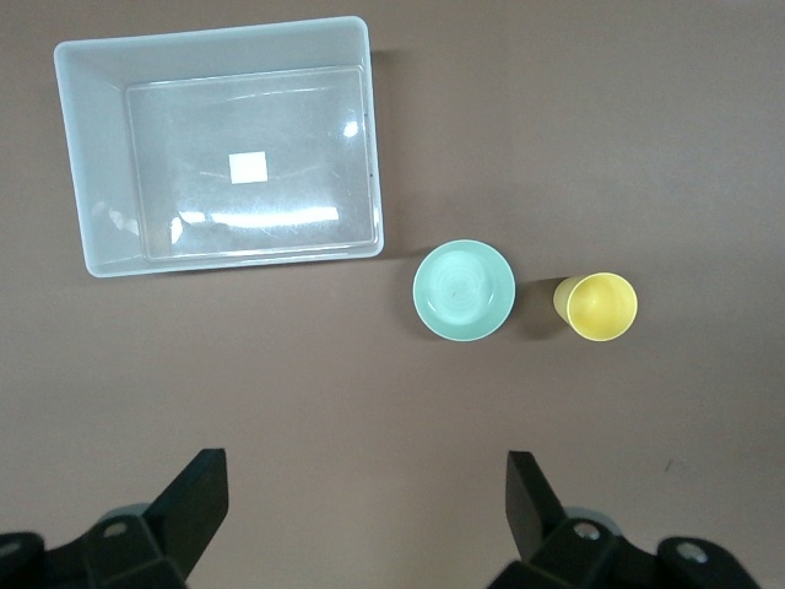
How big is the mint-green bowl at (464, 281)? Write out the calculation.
Actual size: about 12.2 cm
Opposite edges: (464, 239), (464, 340)
Apparent size = 340 - 239 = 101 px
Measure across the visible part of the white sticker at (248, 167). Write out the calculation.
Actual size: about 4.6 cm
Opposite edges: (229, 169), (266, 166)
Apparent size = sqrt((266 - 229)^2 + (169 - 166)^2) = 37 px
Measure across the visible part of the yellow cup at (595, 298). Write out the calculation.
Actual size: about 7.6 cm
Opposite edges: (595, 274), (595, 340)
Apparent size = 340 - 274 = 66 px
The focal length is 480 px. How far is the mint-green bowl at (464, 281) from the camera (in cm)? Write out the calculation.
Distance = focal length * actual size / apparent size = 480 * 12.2 / 101 = 58.0 cm
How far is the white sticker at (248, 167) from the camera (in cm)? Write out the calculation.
Distance = focal length * actual size / apparent size = 480 * 4.6 / 37 = 59.7 cm
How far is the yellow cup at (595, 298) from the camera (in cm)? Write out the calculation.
Distance = focal length * actual size / apparent size = 480 * 7.6 / 66 = 55.3 cm
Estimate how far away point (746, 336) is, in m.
0.61
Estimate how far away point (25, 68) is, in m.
0.57
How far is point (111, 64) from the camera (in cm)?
51.7
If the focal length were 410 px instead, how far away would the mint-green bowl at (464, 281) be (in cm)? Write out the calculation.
Distance = focal length * actual size / apparent size = 410 * 12.2 / 101 = 49.5 cm
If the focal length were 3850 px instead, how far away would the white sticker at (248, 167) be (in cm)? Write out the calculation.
Distance = focal length * actual size / apparent size = 3850 * 4.6 / 37 = 478.6 cm
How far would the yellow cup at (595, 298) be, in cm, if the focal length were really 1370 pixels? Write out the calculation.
Distance = focal length * actual size / apparent size = 1370 * 7.6 / 66 = 157.8 cm
